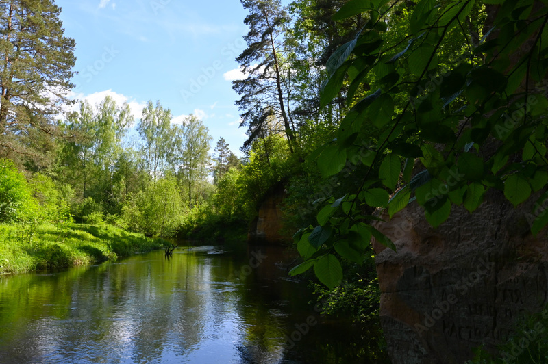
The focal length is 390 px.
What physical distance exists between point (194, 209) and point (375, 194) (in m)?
51.9

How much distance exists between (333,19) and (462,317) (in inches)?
180

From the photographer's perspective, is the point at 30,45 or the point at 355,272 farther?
the point at 30,45

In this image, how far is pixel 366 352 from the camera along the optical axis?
7450 millimetres

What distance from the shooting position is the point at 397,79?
128 cm

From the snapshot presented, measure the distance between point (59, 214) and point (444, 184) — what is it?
29.8 m

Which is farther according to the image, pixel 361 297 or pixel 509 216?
pixel 361 297

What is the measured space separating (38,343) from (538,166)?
899 centimetres

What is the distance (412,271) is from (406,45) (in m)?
4.31

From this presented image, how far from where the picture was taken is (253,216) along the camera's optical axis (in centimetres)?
3722

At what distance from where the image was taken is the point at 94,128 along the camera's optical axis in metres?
49.2

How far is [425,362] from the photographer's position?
490 cm

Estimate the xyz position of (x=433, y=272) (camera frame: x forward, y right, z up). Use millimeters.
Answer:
(4953, 1992, -1142)

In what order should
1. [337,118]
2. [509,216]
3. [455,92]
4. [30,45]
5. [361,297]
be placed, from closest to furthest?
[455,92]
[509,216]
[361,297]
[337,118]
[30,45]

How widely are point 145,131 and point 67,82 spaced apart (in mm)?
22603

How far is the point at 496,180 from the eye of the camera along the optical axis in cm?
165

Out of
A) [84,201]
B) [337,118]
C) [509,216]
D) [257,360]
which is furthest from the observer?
[84,201]

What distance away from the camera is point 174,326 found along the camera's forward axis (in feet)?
30.7

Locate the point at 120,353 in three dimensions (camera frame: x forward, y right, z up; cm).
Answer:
(744, -301, -336)

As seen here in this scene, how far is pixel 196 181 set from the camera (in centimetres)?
6081

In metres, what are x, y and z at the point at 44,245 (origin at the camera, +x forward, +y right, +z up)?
(17.48, -10.49, -2.90)

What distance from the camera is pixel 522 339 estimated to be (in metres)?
3.26

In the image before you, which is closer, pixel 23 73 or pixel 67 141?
pixel 23 73
